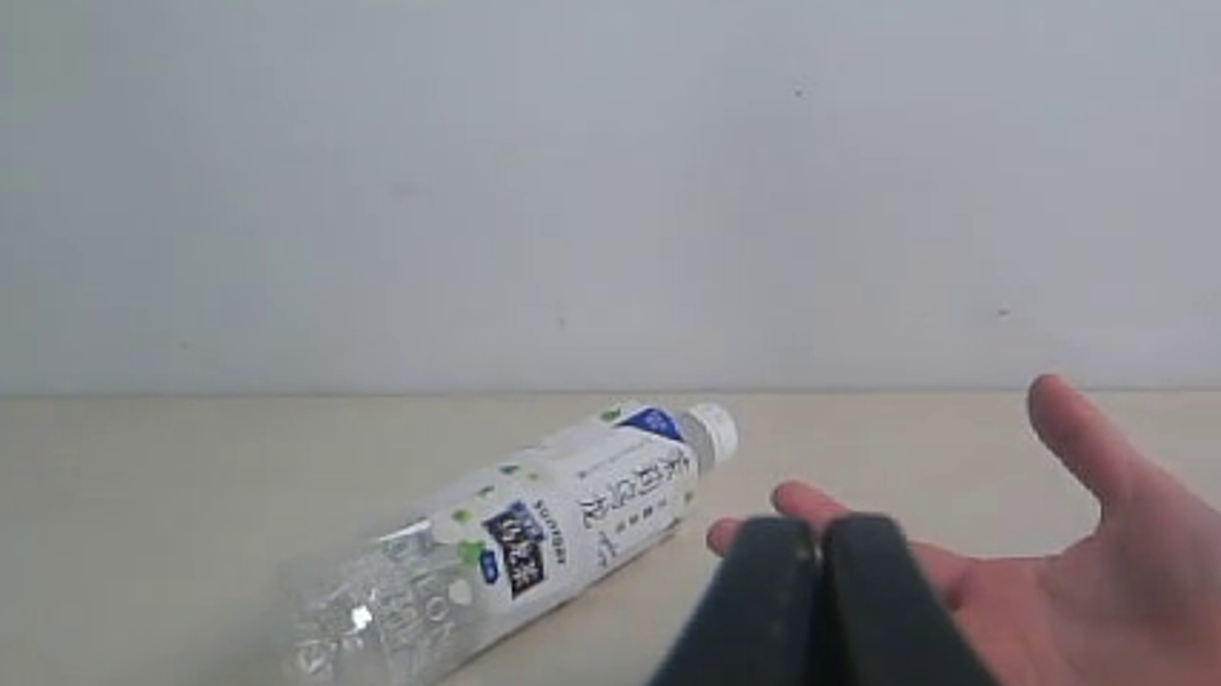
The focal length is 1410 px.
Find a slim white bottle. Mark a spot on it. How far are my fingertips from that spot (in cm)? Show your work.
Where the fingertips would meet: at (828, 622), depth ~ 12.0 cm
Slim white bottle: at (393, 610), depth ~ 50.4 cm
Ahead = object depth - fingertip depth = 50.4 - 12.0 = 38.4 cm
Right of the fingertips ~ -15.0 cm
Down from the fingertips ~ 10.3 cm
Total distance = sqrt(ahead**2 + right**2 + down**2) = sqrt(38.4**2 + (-15.0)**2 + 10.3**2) = 42.5 cm
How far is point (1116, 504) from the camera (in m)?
0.373
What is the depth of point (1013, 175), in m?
0.688
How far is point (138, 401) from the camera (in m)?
0.872
